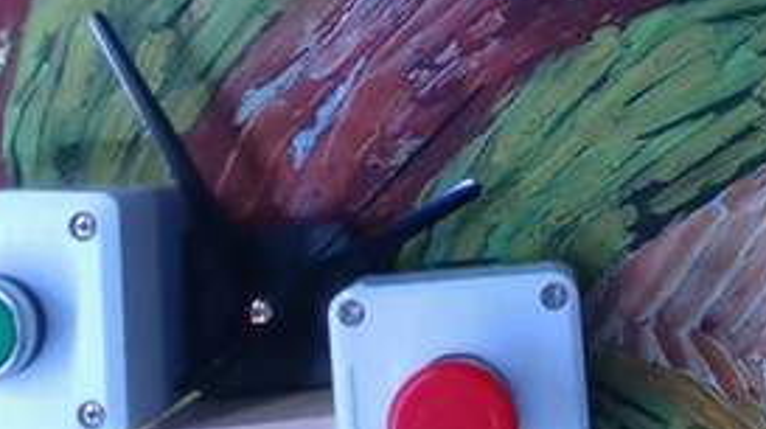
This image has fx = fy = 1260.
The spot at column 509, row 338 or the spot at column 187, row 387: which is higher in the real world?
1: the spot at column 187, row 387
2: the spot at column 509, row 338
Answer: 2
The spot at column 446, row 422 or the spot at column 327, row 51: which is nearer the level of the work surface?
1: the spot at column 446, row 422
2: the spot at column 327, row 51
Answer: 2
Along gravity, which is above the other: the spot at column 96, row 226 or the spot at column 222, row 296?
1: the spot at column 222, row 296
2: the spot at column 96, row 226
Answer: 2
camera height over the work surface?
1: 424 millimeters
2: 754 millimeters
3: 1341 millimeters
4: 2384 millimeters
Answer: 1
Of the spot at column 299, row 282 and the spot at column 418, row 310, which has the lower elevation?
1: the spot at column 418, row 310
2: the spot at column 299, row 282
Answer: 2
